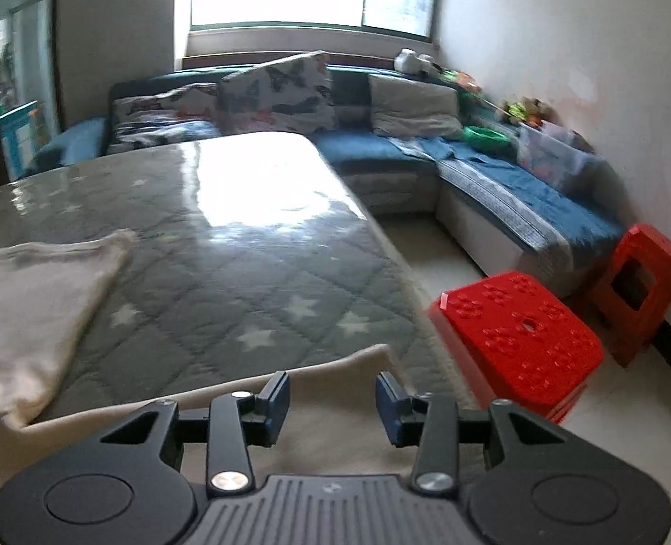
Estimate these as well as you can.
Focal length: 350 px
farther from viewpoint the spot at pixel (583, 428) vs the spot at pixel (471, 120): the spot at pixel (471, 120)
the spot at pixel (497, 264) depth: 51.0 inches
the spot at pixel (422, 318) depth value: 9.1 inches
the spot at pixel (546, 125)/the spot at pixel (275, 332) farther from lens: the spot at pixel (546, 125)
